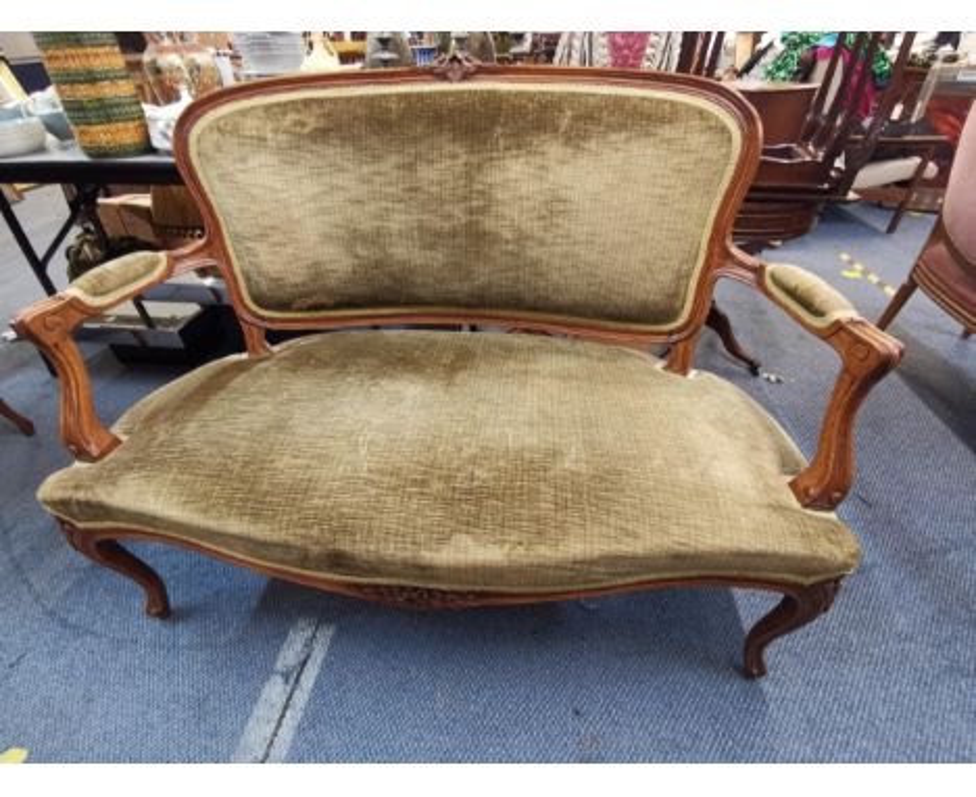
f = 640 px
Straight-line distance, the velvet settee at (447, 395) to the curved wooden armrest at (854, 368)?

In the real scene, the velvet settee at (447, 395) and the curved wooden armrest at (854, 368) are separated by 58.3 cm, point to point.

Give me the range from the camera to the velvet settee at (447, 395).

From where the picture was taken, the velvet settee at (447, 395) is about 104.0 cm away.

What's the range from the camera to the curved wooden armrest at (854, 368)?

The camera sees the curved wooden armrest at (854, 368) at a depth of 82.7 cm.

